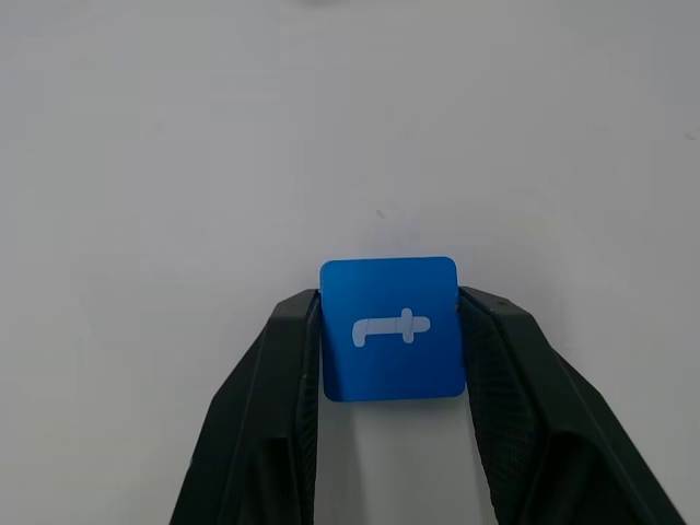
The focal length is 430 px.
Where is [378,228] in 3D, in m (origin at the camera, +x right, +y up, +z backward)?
(0.010, 0.010, -0.126)

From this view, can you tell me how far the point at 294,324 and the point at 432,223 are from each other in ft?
0.21

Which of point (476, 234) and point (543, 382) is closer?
point (543, 382)

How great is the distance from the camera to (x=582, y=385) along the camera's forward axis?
0.07m

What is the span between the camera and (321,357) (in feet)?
0.30

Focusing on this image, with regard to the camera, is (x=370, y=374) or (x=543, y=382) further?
(x=370, y=374)

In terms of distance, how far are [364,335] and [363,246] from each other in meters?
0.04

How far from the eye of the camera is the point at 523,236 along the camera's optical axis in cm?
12.6

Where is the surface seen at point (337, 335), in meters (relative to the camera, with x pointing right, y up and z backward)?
(-0.001, -0.015, -0.090)

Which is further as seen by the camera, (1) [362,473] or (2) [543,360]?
(1) [362,473]

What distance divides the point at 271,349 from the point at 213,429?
0.60 inches

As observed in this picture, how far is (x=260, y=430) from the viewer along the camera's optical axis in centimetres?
6.0

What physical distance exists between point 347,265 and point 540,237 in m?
0.07

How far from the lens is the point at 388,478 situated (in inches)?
4.10

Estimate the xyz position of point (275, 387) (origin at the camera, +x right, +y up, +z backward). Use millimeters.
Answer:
(-10, -19, -66)

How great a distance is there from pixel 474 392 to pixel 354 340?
2.6cm

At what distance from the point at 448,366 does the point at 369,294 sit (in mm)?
22

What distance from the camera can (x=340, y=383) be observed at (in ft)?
0.29

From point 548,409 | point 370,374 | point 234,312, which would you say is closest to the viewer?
point 548,409

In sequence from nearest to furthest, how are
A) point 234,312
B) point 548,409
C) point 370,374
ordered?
point 548,409, point 370,374, point 234,312

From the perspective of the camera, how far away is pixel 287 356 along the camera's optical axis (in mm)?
70

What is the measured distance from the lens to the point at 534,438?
0.06 m

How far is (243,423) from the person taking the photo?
6.1 cm
